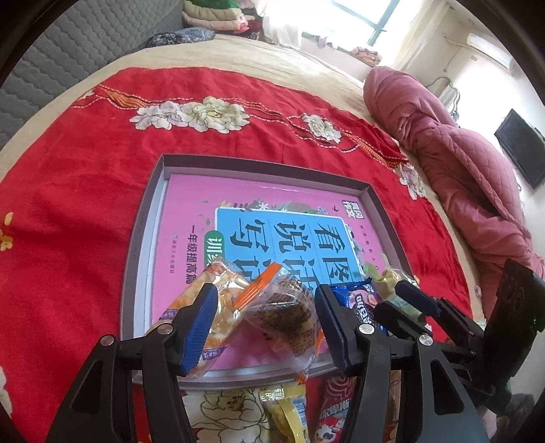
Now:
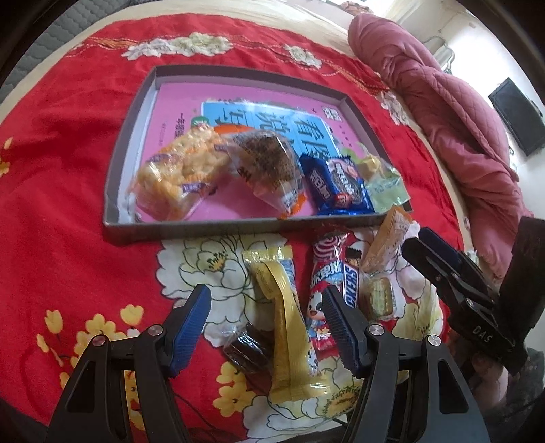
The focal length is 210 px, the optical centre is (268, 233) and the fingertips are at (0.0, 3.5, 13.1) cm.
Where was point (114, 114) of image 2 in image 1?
[117, 220]
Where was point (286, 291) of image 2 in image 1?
[297, 430]
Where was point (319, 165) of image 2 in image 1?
[339, 297]
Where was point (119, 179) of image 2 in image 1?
[132, 314]
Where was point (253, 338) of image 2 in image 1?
out of view
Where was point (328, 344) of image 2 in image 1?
out of view
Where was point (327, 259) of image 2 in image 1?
[337, 398]
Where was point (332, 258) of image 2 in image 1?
[342, 397]
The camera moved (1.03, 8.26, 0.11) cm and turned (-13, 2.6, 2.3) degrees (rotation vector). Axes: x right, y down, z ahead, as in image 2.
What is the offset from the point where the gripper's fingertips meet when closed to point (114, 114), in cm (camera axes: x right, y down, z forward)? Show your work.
In image 1: (117, 220)
Lens distortion: too large to triangulate
Depth ≈ 15.0 cm
Right of the camera ≈ -16.2 cm
Down from the camera ≈ -12.5 cm
From the fingertips = (right, down, depth) - fingertips = (-16.2, -12.5, 15.0) - (0.0, 3.5, 13.1) = (-16.2, -16.0, 1.9) cm
Is that point where the fingertips would close? no
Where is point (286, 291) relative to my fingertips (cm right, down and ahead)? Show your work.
In image 1: (297, 430)
Lens distortion: too large to triangulate
Depth ≈ 13.3 cm
Right of the camera = (x - centre x) · depth / focal length = (286 - 268) · 13.3 / 210 = 1.1 cm
Down from the camera = (y - centre y) · depth / focal length = (291 - 233) · 13.3 / 210 = 3.7 cm
From the fingertips = (right, down, depth) - fingertips = (1.1, 3.7, 13.3) - (0.0, 3.5, 13.1) = (1.1, 0.2, 0.2) cm
Is that point where the fingertips would close? yes
